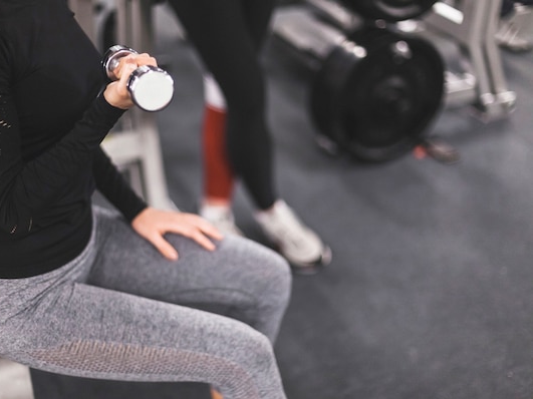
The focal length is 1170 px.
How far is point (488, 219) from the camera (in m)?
3.397
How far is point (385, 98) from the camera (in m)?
3.495
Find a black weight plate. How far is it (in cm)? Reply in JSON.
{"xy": [377, 93], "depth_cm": 348.8}
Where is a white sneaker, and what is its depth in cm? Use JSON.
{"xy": [293, 237], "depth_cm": 313.4}
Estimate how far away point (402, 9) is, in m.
3.128
